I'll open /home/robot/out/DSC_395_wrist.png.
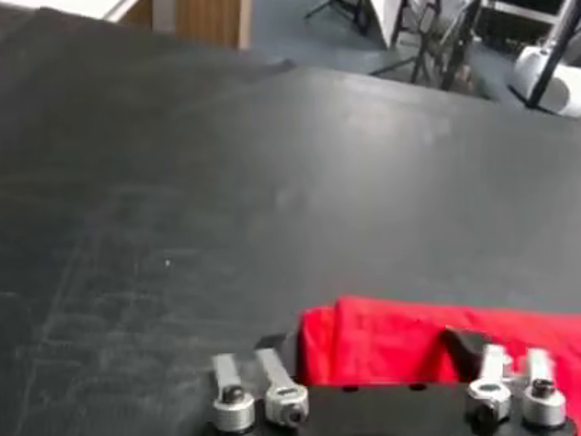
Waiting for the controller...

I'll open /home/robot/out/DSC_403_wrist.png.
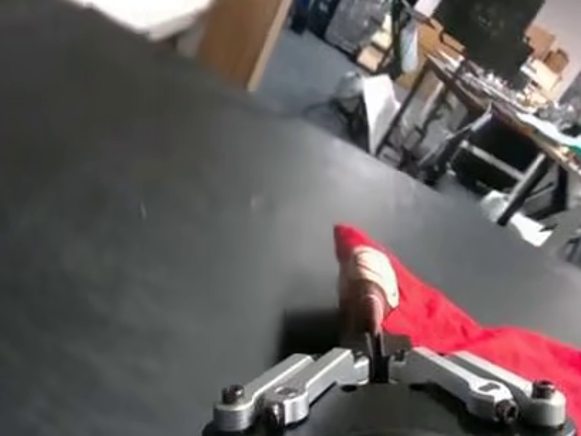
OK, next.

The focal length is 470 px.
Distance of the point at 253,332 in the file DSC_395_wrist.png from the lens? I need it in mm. 227 mm.
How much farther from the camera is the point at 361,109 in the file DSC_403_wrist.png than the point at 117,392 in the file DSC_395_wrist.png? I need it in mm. 3116 mm.
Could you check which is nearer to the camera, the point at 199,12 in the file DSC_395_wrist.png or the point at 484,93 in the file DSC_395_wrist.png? The point at 199,12 in the file DSC_395_wrist.png.
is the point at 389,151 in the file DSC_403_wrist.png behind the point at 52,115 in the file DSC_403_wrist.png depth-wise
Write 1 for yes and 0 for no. 1
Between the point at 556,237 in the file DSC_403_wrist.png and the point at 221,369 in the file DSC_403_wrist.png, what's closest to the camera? The point at 221,369 in the file DSC_403_wrist.png.
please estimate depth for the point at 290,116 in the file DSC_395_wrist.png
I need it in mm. 395 mm.
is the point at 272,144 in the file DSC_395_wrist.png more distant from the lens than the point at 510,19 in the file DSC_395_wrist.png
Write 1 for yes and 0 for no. 0
